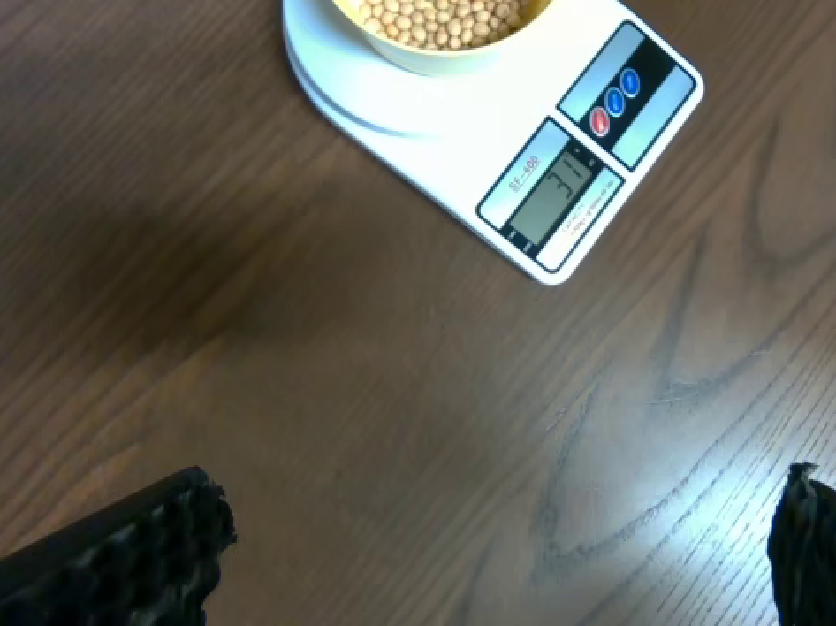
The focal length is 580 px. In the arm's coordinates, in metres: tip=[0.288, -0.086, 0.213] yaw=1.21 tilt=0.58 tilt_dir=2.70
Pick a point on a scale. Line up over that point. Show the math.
Scale: at (529, 140)
Going straight down, the gripper lands at: (481, 420)
Gap right in the image ≈ 0.023 m
Gap up in the image ≈ 0.149 m
Image right, in the arm's axes = (cos(yaw), sin(yaw)) = (cos(1.21), sin(1.21)) = (0.353, 0.936)
Image up, in the arm's axes = (-sin(yaw), cos(yaw)) = (-0.936, 0.353)
Move = gap right × image right + gap up × image up = 0.023 × (0.353, 0.936) + 0.149 × (-0.936, 0.353) = (-0.131, 0.074) m
Goal = tip + move = (0.288, -0.086) + (-0.131, 0.074) = (0.157, -0.012) m
Length of the move = √((-0.131)² + 0.074²) = 0.150 m
Lined up to begin with (within 0.02 m)? 0.150 ≥ 0.02, so no
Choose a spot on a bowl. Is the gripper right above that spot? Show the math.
Bowl: at (423, 61)
Going straight down, the gripper lands at: (481, 420)
Gap right in the image ≈ -0.029 m
Gap up in the image ≈ 0.165 m
Image right, in the arm's axes = (cos(yaw), sin(yaw)) = (cos(1.21), sin(1.21)) = (0.353, 0.936)
Image up, in the arm's axes = (-sin(yaw), cos(yaw)) = (-0.936, 0.353)
Move = gap right × image right + gap up × image up = -0.029 × (0.353, 0.936) + 0.165 × (-0.936, 0.353) = (-0.165, 0.031) m
Goal = tip + move = (0.288, -0.086) + (-0.165, 0.031) = (0.123, -0.055) m
Length of the move = √((-0.165)² + 0.031²) = 0.168 m
Lined up (within 0.02 m)? 0.168 ≥ 0.02, so no
